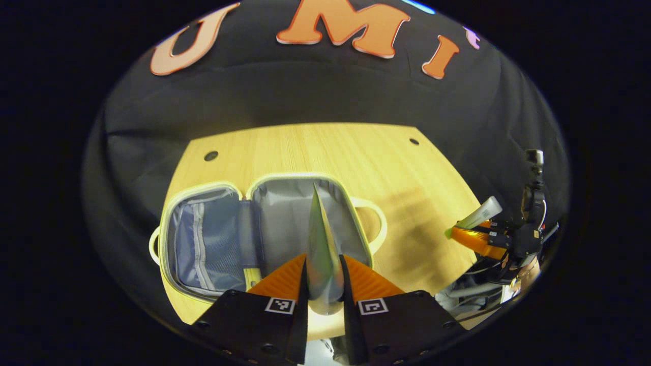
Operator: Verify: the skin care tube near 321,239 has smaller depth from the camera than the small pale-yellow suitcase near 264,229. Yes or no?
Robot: yes
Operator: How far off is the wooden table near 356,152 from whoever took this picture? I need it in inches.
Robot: ~23.1 inches
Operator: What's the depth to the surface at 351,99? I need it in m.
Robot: ~0.527 meters
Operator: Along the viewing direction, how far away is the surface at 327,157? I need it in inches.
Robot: ~21.6 inches
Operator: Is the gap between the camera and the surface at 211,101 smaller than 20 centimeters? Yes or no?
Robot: no
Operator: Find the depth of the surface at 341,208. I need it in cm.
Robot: ~39.5 centimeters
